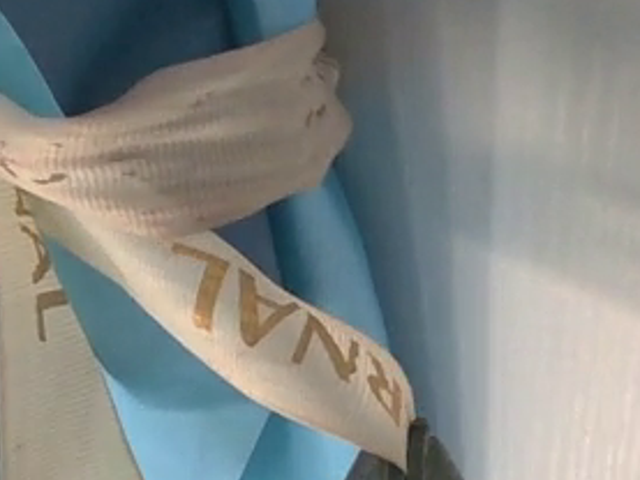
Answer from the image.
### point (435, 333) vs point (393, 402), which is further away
point (435, 333)

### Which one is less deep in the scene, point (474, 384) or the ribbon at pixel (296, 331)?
the ribbon at pixel (296, 331)

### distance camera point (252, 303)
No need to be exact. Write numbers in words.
one hundred thirty-nine millimetres

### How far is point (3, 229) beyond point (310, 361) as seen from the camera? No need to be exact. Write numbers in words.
twenty-one millimetres

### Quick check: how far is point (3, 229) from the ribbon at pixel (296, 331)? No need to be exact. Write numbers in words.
fifty-one millimetres

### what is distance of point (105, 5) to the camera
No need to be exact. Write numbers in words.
one hundred forty-nine millimetres

